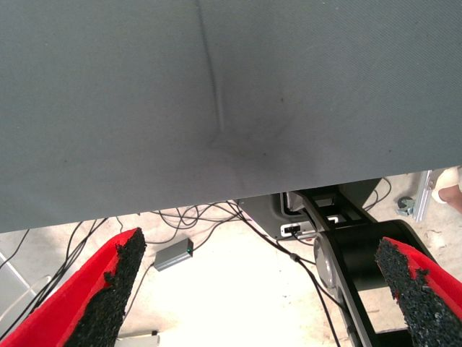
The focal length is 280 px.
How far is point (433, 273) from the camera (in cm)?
7.7
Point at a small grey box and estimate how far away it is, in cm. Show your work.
Location: (178, 252)
Endpoints: (154, 263), (193, 246)
Size in pixels = sqrt((193 - 154)^2 + (263 - 246)^2) = 43 px
Actual size ≈ 22.2 cm
Distance from the camera = focal length * actual size / size in pixels = 280 * 22.2 / 43 = 144.6 cm
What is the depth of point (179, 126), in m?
0.211
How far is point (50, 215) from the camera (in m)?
0.243
